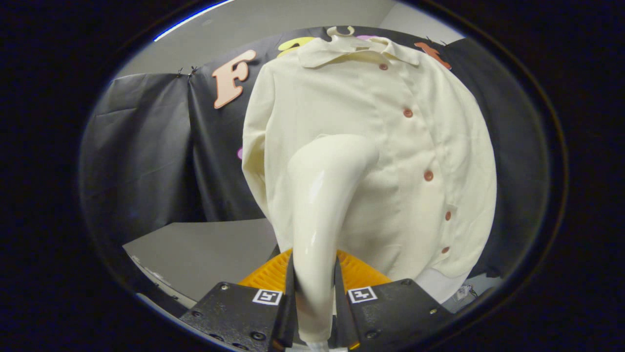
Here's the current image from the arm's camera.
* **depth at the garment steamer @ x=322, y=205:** 119 millimeters
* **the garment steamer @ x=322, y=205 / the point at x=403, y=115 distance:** 176 millimeters
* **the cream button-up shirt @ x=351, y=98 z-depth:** 181 millimeters
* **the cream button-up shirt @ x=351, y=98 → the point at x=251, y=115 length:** 144 millimeters
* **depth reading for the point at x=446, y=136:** 172 millimeters
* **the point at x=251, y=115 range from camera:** 201 millimeters
